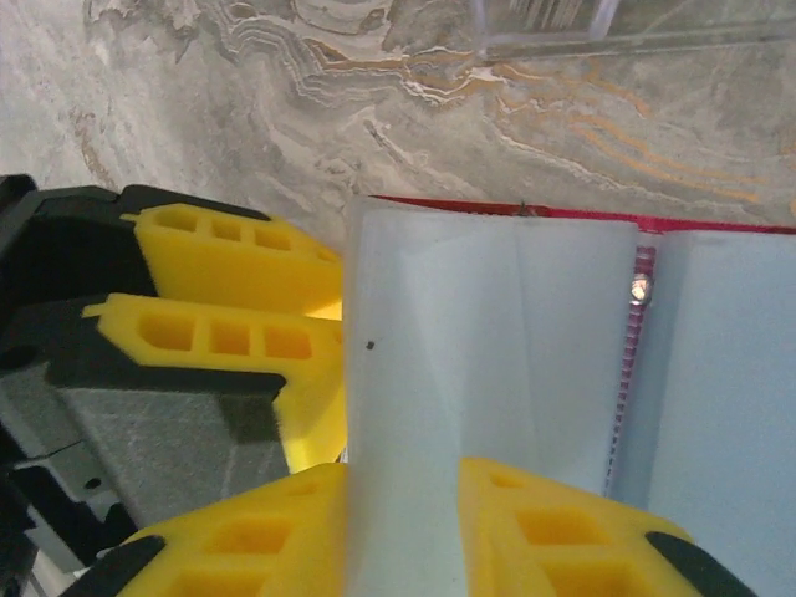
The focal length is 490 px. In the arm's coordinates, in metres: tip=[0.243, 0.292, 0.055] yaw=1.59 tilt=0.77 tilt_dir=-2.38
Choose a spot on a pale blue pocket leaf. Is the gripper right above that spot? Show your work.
Pale blue pocket leaf: pixel (429, 361)
Spot straight below the gripper: (454, 461)
Offset right in the picture: about -0.006 m
Offset up in the picture: about 0.023 m
Picture right, in the arm's axes = (cos(yaw), sin(yaw)) = (cos(1.59), sin(1.59)) = (-0.019, 1.000)
Picture up, in the arm's axes = (-sin(yaw), cos(yaw)) = (-1.000, -0.019)
Move = offset right * picture right + offset up * picture up = -0.006 * (-0.019, 1.000) + 0.023 * (-1.000, -0.019) = (-0.023, -0.006) m
Target = tip + move = (0.243, 0.292) + (-0.023, -0.006) = (0.220, 0.286) m
Distance to move = sqrt((-0.023)^2 + (-0.006)^2) = 0.024 m
Lined up (within 0.02 m)? 0.024 >= 0.02, so no
